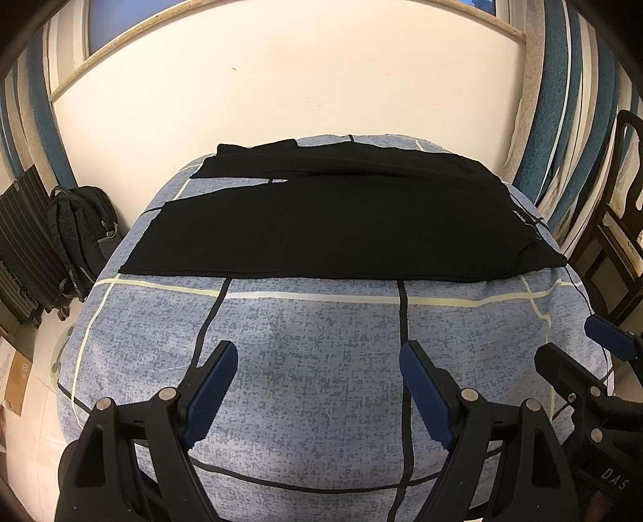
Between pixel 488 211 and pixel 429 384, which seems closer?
pixel 429 384

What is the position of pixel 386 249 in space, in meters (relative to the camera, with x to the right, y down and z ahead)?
(0.070, -0.027, 0.245)

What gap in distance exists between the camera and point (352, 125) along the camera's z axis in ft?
1.914

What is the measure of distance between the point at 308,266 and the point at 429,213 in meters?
0.172

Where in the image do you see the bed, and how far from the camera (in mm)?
(314, 361), 177 mm

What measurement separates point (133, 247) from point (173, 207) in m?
0.091

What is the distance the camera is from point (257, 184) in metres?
0.346

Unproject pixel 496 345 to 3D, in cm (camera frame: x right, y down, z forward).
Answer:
(16.0, 6.2, 17.3)

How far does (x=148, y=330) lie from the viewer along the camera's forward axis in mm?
189

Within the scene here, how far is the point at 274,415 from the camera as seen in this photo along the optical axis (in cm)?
15.0

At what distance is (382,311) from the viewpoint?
0.203 meters

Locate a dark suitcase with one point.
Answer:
(24, 257)

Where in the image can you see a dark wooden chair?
(619, 225)

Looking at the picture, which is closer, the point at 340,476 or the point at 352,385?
the point at 340,476

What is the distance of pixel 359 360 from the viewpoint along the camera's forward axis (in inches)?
6.96

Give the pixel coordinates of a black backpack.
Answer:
[84, 233]

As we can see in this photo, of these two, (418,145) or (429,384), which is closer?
(429,384)

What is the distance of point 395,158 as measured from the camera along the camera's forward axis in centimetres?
40.6

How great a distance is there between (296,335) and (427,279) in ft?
0.439

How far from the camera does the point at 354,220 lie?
0.276 metres

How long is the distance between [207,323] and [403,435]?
0.589 feet
